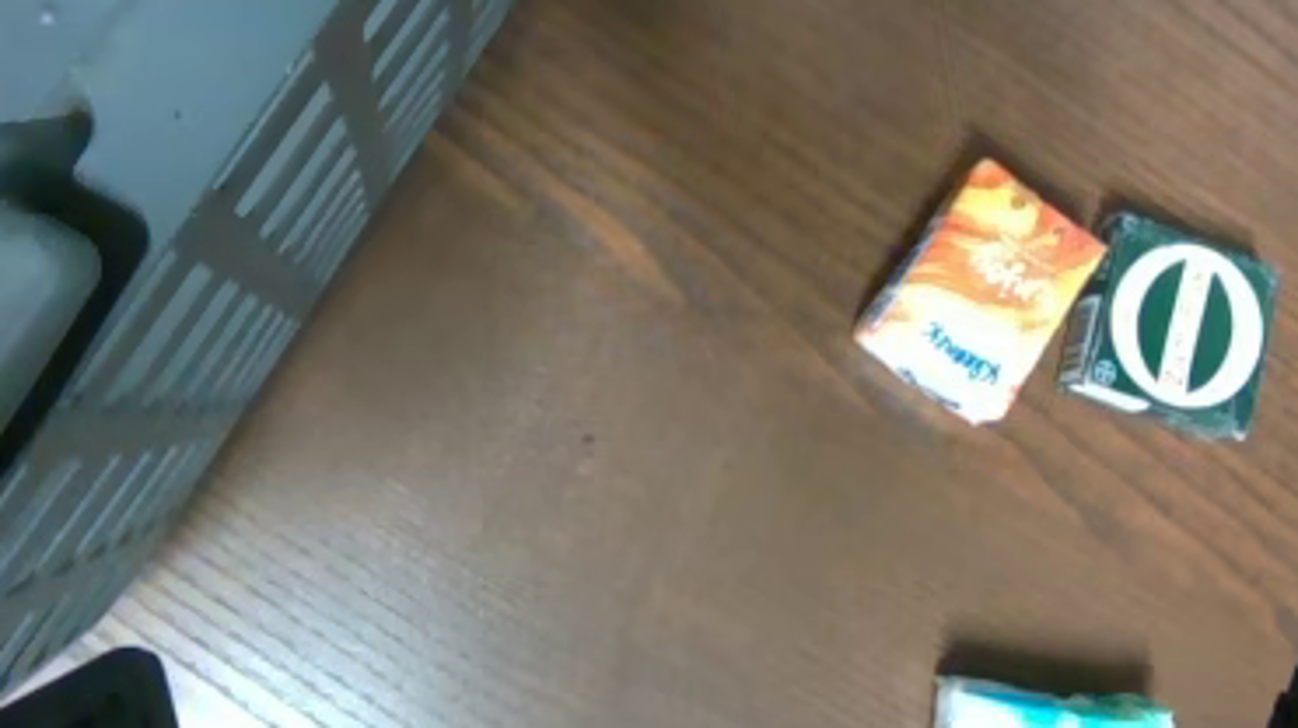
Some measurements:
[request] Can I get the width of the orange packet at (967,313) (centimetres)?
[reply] Maybe 5.3 centimetres.
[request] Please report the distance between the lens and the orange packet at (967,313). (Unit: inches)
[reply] 14.5 inches, roughly.
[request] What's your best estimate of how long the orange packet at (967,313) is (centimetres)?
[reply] My estimate is 7.6 centimetres.
